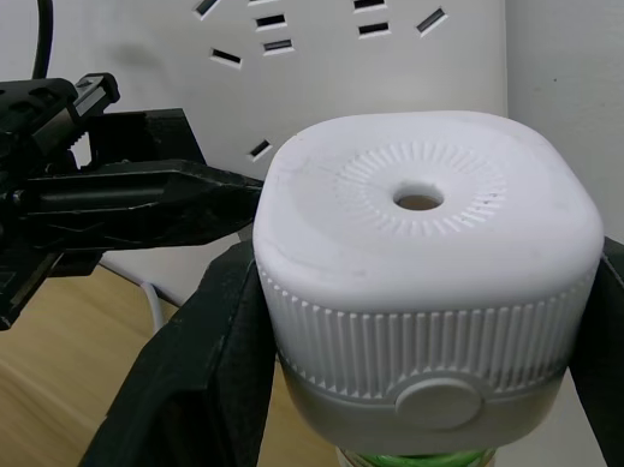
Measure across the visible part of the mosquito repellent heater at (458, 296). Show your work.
True size: about 5.0 cm
Edge pixels: (265, 296), (589, 296)
Size in pixels = 589 - 265 = 324 px
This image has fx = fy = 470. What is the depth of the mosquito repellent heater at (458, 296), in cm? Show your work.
Depth = focal length * true size / size in pixels = 470 * 5.0 / 324 = 7.3 cm
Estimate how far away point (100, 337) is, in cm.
37.7
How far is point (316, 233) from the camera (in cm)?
7.0
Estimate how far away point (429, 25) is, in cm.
10.8
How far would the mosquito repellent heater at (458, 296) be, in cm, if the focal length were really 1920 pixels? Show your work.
Depth = focal length * true size / size in pixels = 1920 * 5.0 / 324 = 29.6 cm
